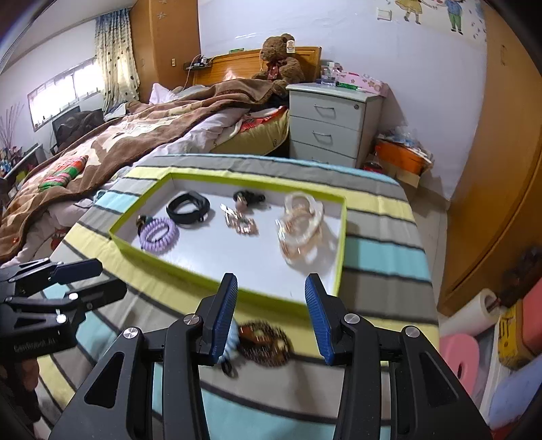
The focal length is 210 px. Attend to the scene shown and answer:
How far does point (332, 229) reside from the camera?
250 mm

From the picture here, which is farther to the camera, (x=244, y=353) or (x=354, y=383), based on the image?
(x=244, y=353)

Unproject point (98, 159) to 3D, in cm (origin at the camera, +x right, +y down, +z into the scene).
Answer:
(-77.4, -30.9, 66.9)

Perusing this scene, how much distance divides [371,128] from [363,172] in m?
0.782

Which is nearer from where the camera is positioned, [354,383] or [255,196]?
[354,383]

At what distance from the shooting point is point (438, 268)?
0.733 meters

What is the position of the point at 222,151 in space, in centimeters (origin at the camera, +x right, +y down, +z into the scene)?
(-19.6, -31.9, 81.6)

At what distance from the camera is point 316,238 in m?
0.217

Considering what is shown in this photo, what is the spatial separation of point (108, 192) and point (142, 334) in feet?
1.390

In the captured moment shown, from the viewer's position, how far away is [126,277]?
20.3cm

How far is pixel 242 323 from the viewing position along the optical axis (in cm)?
17.1

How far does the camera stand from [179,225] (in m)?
0.260

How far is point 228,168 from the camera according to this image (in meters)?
0.367

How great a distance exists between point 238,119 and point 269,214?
0.802 m

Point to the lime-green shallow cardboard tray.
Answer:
[217,282]

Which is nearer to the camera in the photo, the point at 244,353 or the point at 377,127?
the point at 244,353

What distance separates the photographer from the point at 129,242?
0.783 ft

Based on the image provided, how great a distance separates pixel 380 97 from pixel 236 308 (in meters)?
1.221
